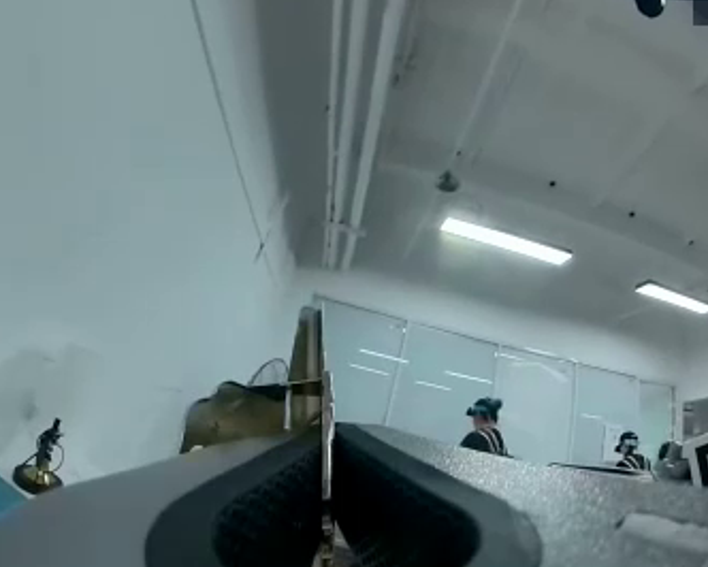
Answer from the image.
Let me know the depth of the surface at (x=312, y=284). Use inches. Roughly 146.2 inches.
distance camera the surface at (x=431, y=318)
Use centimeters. Roughly 376.5 centimeters.
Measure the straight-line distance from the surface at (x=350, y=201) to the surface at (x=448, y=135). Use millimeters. Roughly 1151 millimeters.
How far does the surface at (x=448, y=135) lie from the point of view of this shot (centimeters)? Roughly 283.1 centimeters.
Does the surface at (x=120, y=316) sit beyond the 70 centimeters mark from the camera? Yes.
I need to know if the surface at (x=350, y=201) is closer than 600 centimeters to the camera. Yes.
